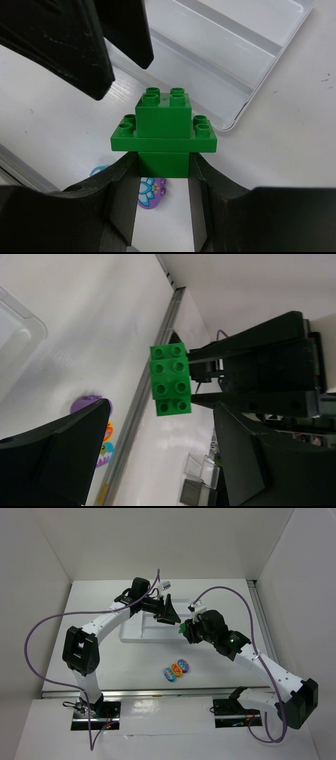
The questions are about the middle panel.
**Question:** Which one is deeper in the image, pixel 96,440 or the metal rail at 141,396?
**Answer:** Looks like the metal rail at 141,396.

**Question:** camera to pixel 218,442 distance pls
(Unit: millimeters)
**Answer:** Its depth is about 135 mm.

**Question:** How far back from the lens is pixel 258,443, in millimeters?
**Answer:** 76 mm or so.

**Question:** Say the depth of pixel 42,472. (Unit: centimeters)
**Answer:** Close to 7.3 cm.

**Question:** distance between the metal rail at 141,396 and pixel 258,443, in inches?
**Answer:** roughly 16.9 in

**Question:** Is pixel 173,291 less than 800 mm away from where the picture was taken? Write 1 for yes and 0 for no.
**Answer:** 1

